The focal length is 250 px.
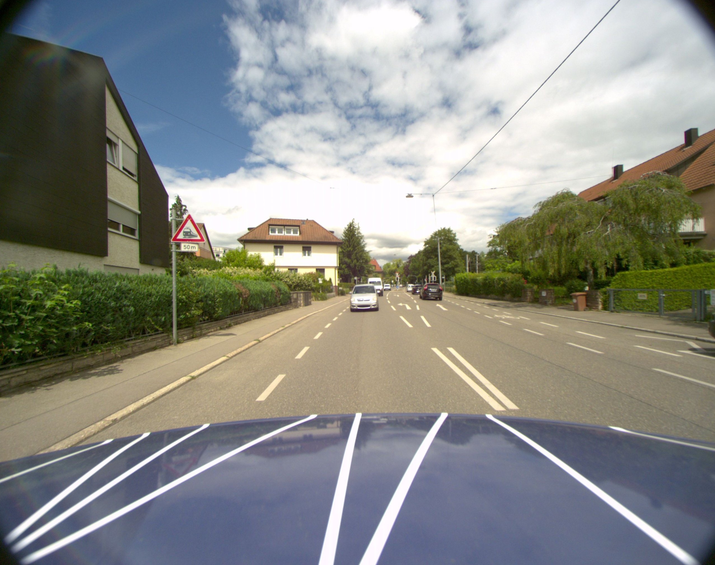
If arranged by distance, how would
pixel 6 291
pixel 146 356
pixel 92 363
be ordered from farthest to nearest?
pixel 146 356, pixel 92 363, pixel 6 291

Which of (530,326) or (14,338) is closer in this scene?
(14,338)

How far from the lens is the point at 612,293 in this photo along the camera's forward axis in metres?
11.5

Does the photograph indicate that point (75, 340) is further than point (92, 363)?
No

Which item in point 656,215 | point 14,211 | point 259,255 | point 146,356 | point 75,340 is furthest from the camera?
point 259,255

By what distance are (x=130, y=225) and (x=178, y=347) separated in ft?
28.6

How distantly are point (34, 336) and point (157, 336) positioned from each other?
212 cm

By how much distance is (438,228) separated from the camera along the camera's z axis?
75389mm

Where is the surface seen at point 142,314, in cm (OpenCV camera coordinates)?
(-492, 74, 582)

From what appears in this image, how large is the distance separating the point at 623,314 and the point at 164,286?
17.6m

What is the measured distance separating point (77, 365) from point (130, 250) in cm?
956

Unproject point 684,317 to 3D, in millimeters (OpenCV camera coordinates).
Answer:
(12945, 1402, 9943)

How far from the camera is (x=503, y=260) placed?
62.2 meters

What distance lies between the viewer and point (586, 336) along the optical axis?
800 centimetres

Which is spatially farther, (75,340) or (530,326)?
(530,326)

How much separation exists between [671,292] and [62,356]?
2016cm

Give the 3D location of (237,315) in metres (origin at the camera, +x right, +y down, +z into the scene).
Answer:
(-4.80, 1.33, 10.17)

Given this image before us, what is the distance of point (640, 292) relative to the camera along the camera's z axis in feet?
33.9

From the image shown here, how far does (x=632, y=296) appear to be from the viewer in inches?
445

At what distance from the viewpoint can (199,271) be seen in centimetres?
2160

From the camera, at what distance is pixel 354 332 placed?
29.2ft

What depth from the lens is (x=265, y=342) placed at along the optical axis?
24.9 ft

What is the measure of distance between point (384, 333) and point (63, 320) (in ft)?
24.1
